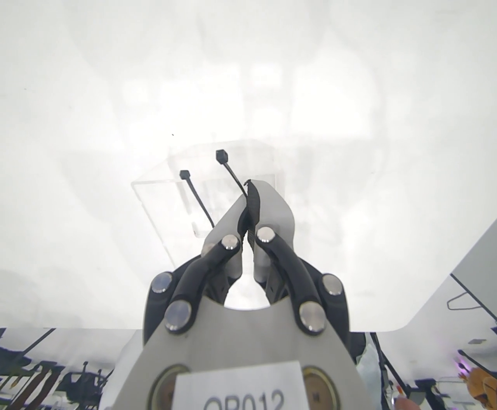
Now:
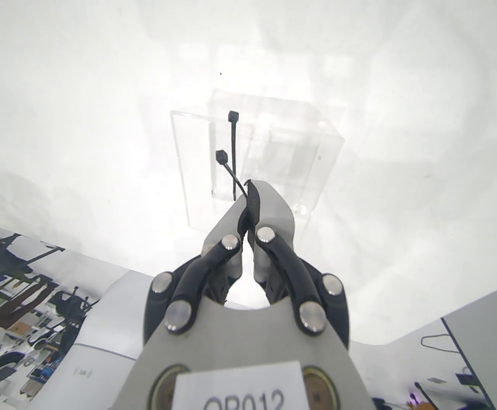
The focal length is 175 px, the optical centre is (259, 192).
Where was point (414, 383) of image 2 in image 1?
[458, 350]
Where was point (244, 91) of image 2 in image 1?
[196, 142]
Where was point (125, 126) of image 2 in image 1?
[96, 196]
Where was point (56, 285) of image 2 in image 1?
[62, 367]
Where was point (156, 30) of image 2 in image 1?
[104, 114]
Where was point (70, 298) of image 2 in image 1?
[81, 378]
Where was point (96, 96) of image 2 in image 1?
[62, 178]
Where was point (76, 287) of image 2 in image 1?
[85, 362]
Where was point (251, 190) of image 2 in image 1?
on the gripper
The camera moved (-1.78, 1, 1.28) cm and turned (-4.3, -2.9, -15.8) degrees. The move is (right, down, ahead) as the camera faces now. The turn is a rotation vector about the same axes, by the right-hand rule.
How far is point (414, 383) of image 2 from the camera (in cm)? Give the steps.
Match in image 1: (458, 350)
Lens distortion: small
Without the rotation = (458, 350) rotated by (4.3, 2.9, 15.8) degrees = (414, 382)
Shift in y = 382 - 383 = -1 px, too small to triangulate
Estimated depth ~ 207.6 cm
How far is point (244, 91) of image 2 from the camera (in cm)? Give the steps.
Match in image 1: (196, 142)
Lens distortion: small
Without the rotation = (196, 142) rotated by (4.3, 2.9, 15.8) degrees = (222, 114)
Shift in y = 114 - 91 = 23 px
Pixels from centre = 114 - 192 = -78 px
Depth = (focal length * move down - pixels from centre * move ahead) / shift = (175 * 1 - (-78) * 1.28) / 23 = (175 - (-99.84)) / 23 = 274.84 / 23 = 11.9 cm
